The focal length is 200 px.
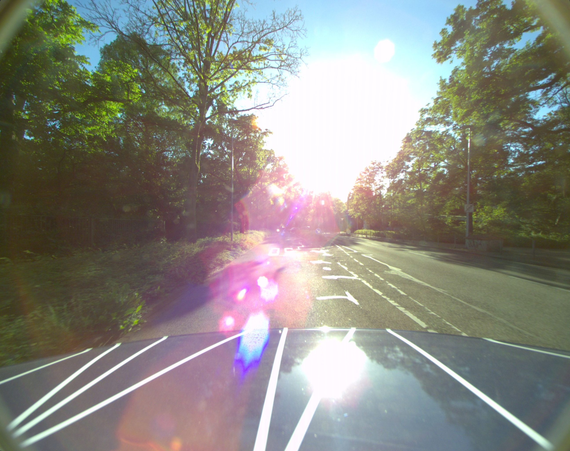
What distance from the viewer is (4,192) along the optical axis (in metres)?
8.53

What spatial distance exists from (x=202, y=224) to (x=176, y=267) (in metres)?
14.6

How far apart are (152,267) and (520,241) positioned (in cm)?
2202

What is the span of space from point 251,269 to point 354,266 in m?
4.23

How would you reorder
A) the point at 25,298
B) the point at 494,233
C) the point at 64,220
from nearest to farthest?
the point at 25,298 < the point at 64,220 < the point at 494,233

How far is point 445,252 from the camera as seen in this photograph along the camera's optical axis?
14.4 meters

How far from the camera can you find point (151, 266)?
5.26m

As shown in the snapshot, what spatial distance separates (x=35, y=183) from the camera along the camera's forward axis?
10611 mm

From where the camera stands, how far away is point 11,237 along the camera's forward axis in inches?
234

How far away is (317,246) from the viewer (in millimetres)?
16270

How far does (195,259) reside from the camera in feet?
22.8

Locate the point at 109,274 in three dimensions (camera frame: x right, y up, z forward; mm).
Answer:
(-4144, -1085, 4692)

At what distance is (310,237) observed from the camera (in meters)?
21.6

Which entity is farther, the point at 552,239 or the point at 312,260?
the point at 552,239

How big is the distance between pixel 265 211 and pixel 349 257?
108 feet

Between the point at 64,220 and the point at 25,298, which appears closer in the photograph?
the point at 25,298

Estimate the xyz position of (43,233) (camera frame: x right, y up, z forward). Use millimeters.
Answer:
(-8172, -199, 6743)

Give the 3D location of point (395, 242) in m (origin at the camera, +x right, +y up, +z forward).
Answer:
(12.03, -1.61, 21.93)

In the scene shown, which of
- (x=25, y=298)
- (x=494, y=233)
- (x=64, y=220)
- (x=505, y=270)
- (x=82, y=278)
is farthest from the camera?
(x=494, y=233)

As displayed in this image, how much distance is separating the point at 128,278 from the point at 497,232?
25413 millimetres

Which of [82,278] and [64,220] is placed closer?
[82,278]

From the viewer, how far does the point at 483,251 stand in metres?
12.5

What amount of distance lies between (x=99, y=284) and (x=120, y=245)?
730cm
